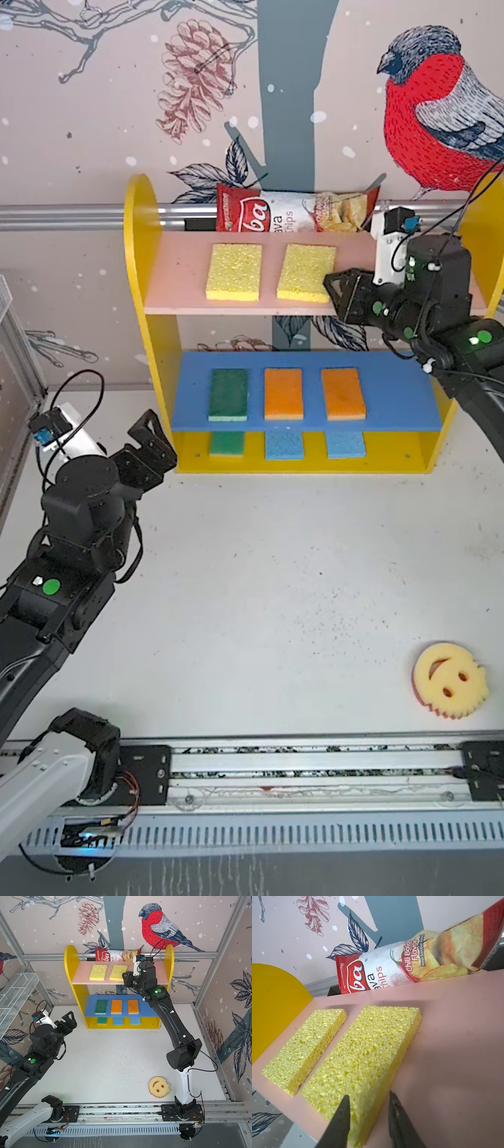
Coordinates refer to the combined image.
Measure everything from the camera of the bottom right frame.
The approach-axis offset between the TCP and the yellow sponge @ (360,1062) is 4.0 cm.
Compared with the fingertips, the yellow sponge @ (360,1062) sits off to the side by 0.7 cm left.
